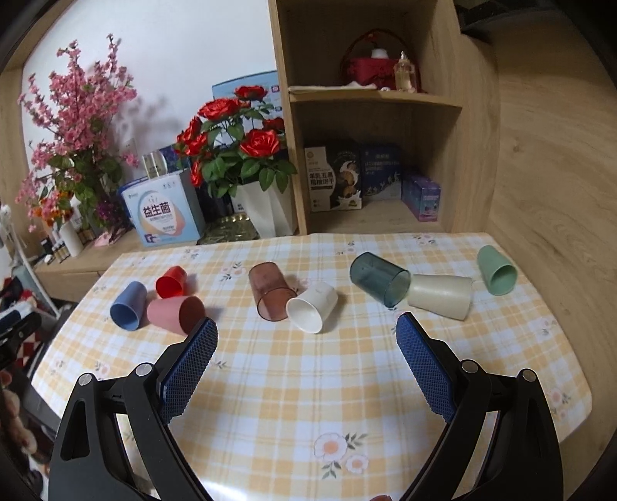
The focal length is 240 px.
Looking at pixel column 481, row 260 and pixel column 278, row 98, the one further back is pixel column 278, row 98.
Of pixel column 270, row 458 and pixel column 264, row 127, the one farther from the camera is pixel column 264, row 127.
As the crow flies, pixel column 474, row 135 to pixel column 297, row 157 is 45 cm.
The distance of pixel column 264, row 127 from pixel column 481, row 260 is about 61 cm.
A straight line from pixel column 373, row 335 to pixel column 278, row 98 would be 74 cm long.
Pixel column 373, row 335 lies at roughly 34 cm from the camera.
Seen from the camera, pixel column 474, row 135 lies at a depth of 42 cm.
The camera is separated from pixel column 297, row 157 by 51 cm.
